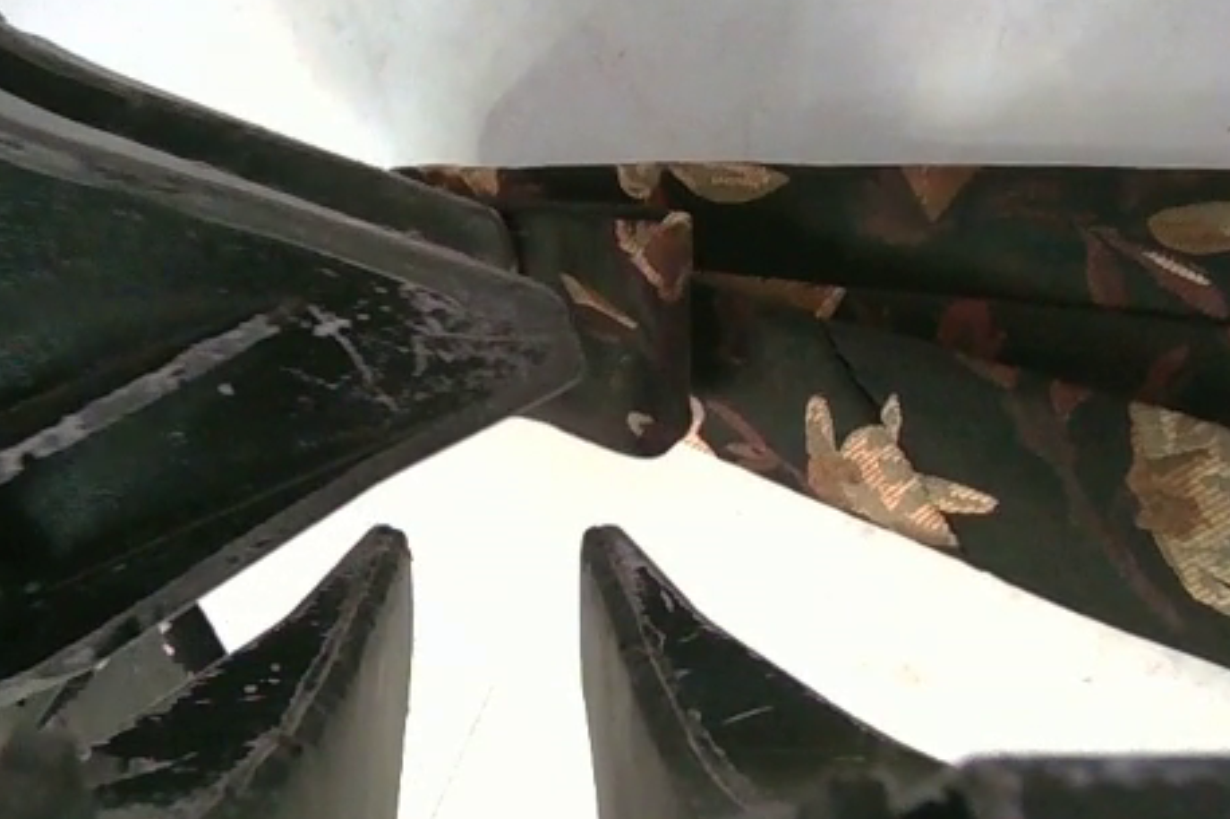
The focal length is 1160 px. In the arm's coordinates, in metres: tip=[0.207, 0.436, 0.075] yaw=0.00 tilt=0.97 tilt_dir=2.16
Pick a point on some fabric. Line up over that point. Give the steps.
Fabric: at (1225, 396)
Where the gripper would land: (731, 473)
Error right in the image ≈ 0.073 m
Error up in the image ≈ 0.019 m
Image right, in the arm's axes = (cos(yaw), sin(yaw)) = (cos(0.00), sin(0.00)) = (1.000, 0.000)
Image up, in the arm's axes = (-sin(yaw), cos(yaw)) = (0.000, 1.000)
Move = error right × image right + error up × image up = 0.073 × (1.000, 0.000) + 0.019 × (0.000, 1.000) = (0.073, 0.019) m
New position = tip + move = (0.207, 0.436) + (0.073, 0.019) = (0.280, 0.455) m
Distance to move = √(0.073² + 0.019²) = 0.075 m
Already lined up (within 0.02 m)? 0.075 ≥ 0.02, so no
